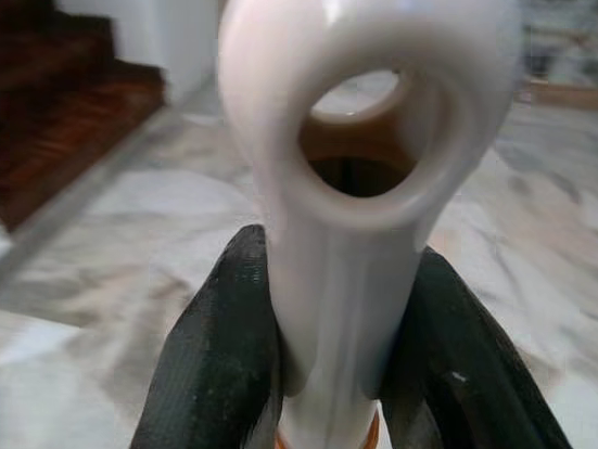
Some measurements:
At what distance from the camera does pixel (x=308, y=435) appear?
86 mm
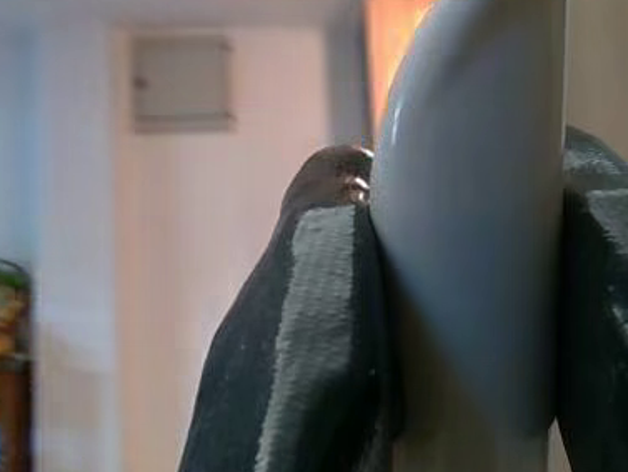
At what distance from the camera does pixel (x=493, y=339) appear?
71 mm
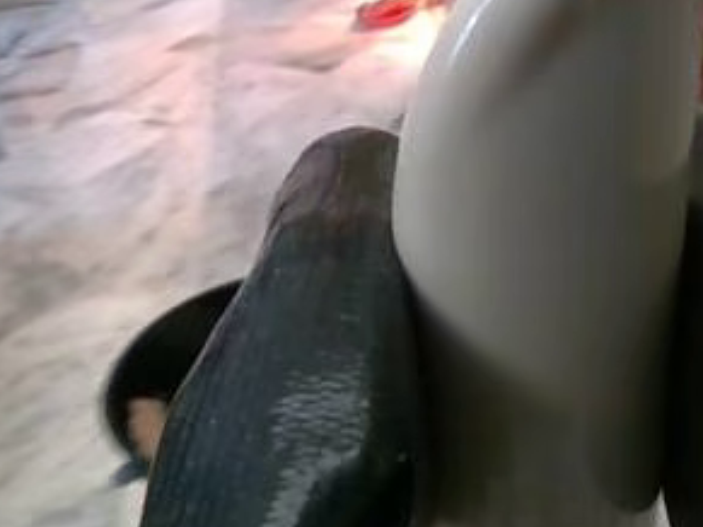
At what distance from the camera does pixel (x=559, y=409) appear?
71 mm
